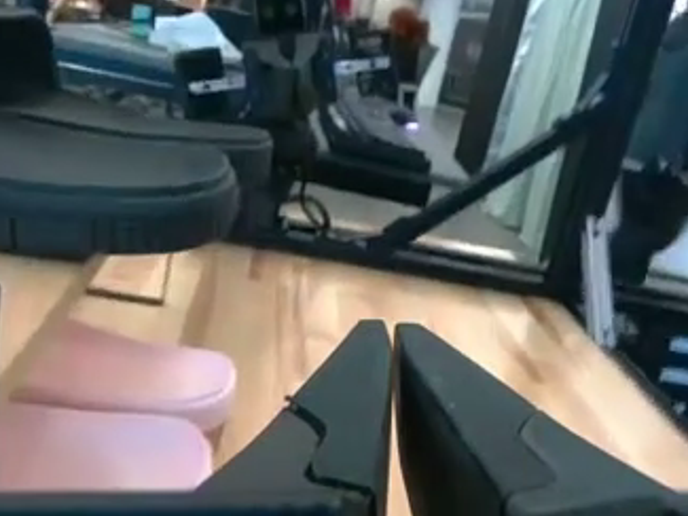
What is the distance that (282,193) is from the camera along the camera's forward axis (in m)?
0.737

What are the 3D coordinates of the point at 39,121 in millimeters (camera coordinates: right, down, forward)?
(-147, -66, 324)

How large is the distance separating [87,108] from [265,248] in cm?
38.0

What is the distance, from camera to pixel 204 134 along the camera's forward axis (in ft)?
1.158

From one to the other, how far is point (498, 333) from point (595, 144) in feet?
0.791

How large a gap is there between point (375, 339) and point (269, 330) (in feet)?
1.583

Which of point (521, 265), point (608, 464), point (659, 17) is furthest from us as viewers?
point (521, 265)

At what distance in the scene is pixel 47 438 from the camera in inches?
12.15

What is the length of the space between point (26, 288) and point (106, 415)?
0.427ft

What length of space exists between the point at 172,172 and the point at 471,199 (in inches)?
22.19

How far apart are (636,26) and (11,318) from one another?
677mm

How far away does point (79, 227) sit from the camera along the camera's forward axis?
0.238 m

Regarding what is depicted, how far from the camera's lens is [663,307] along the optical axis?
718mm

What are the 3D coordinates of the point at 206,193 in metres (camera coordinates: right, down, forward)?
(-0.052, -0.024, 0.256)

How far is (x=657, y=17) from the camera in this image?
688 mm

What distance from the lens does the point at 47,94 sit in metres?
0.377

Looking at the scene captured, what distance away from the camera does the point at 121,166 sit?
26.4 cm

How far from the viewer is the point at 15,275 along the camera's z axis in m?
0.228

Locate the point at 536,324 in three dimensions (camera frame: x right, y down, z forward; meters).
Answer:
(0.192, 0.066, 0.692)

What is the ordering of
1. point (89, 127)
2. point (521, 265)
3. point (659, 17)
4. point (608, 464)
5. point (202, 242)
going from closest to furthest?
point (608, 464) < point (202, 242) < point (89, 127) < point (659, 17) < point (521, 265)

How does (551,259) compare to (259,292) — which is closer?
(259,292)

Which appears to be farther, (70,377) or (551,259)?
(551,259)

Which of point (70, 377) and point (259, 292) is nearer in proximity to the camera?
point (70, 377)
